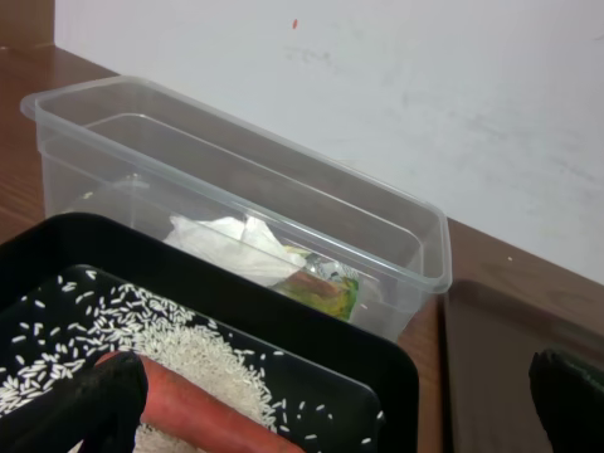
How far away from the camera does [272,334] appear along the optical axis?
305 mm

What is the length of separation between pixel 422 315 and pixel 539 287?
0.23m

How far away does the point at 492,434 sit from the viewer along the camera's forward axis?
0.30 meters

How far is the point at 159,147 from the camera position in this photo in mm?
425

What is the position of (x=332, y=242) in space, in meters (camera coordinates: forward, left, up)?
(0.279, -0.022, -0.011)

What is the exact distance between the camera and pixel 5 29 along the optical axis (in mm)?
598

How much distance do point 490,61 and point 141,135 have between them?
0.42 meters

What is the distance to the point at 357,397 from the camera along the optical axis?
0.29 metres

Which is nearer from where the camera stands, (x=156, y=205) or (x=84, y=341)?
(x=84, y=341)

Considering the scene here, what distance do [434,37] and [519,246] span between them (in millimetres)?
329

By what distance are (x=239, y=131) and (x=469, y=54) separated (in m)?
0.32

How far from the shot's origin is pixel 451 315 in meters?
0.40

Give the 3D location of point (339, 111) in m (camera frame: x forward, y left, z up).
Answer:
(0.579, -0.054, 0.164)

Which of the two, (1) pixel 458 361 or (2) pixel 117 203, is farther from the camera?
(1) pixel 458 361

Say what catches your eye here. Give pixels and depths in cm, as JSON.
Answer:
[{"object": "carrot", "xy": [218, 415], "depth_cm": 22.2}]

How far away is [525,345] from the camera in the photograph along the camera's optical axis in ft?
1.32

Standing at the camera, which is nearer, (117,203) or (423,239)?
(117,203)

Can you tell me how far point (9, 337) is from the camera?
0.841ft
